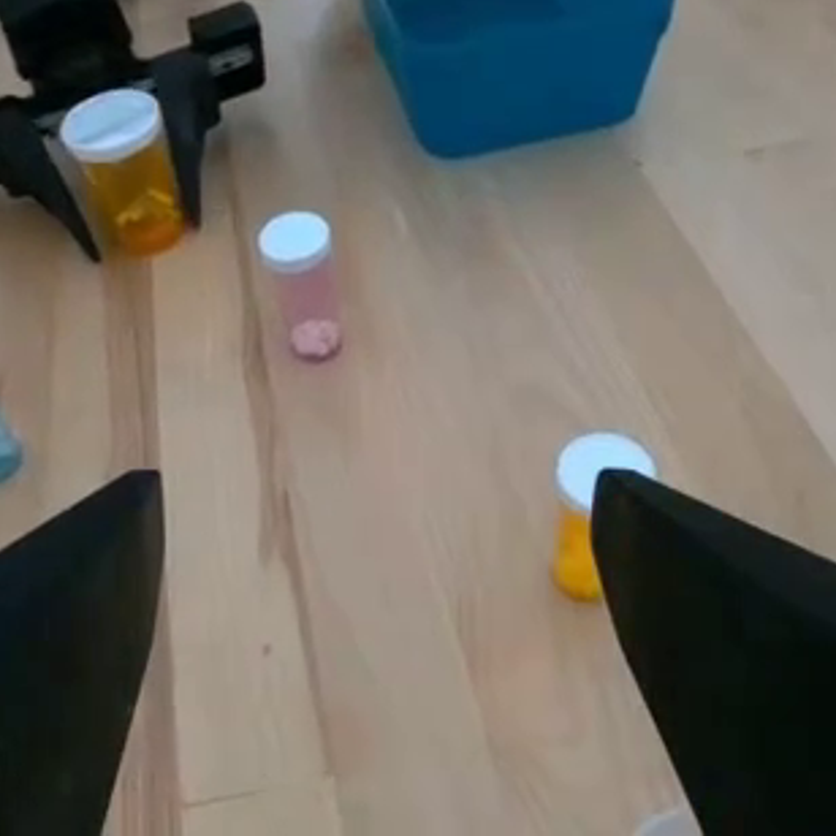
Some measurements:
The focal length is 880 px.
(1) Does the round white cap at x=109, y=128 surpass 0.026 meters in width? (yes/no)
Solution: yes
